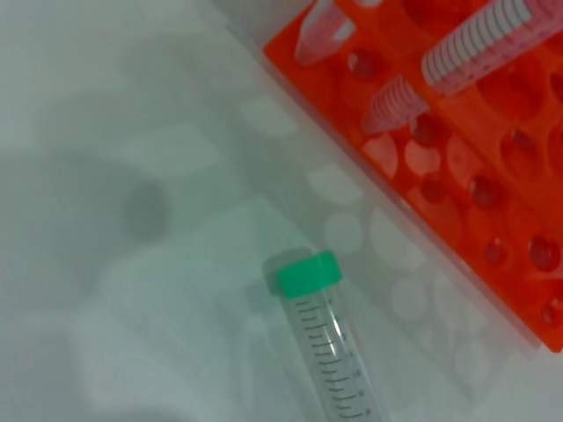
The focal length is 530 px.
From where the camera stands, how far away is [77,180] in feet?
0.58

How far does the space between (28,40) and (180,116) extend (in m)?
0.06

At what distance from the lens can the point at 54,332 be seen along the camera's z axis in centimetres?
16.6

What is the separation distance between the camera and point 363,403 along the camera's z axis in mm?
179

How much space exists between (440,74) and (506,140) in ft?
0.10

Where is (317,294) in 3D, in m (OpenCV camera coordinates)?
(0.014, 0.028, 0.185)

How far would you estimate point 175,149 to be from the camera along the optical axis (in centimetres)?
19.1

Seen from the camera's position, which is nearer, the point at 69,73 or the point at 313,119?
the point at 69,73

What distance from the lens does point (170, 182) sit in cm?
18.8

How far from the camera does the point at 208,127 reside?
0.20m

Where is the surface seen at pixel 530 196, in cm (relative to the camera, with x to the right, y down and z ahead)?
(7.9, -0.5, 16.8)

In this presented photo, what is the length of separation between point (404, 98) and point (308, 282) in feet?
0.23

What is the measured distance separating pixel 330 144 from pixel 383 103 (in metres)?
0.03

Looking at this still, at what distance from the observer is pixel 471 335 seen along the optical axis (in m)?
0.22

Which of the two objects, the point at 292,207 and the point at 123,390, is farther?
the point at 292,207

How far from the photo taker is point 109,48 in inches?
7.45

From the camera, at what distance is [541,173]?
0.17 m

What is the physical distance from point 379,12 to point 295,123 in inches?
2.27

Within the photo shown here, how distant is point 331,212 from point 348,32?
0.219 feet

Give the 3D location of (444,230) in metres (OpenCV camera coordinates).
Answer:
(0.067, 0.007, 0.215)

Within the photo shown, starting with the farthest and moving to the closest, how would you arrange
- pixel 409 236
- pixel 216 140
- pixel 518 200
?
pixel 409 236
pixel 216 140
pixel 518 200

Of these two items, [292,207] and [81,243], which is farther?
[292,207]

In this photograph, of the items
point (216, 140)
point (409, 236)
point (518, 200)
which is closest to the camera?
point (518, 200)
